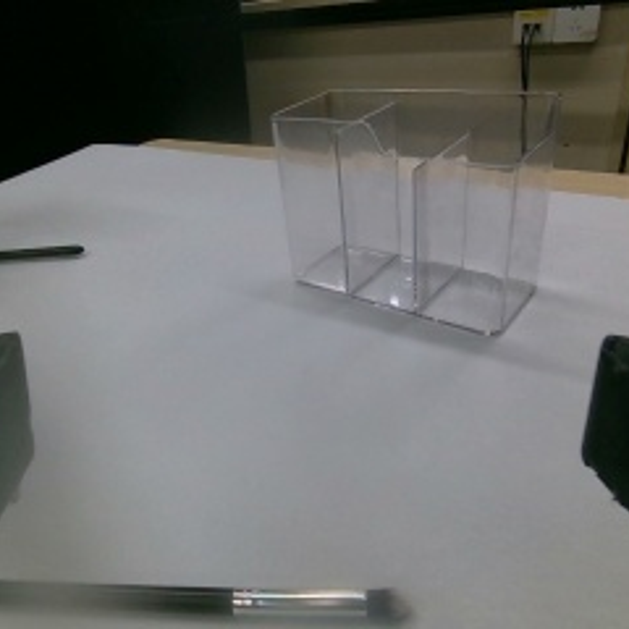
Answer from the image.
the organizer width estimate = 131 millimeters
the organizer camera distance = 256 millimeters
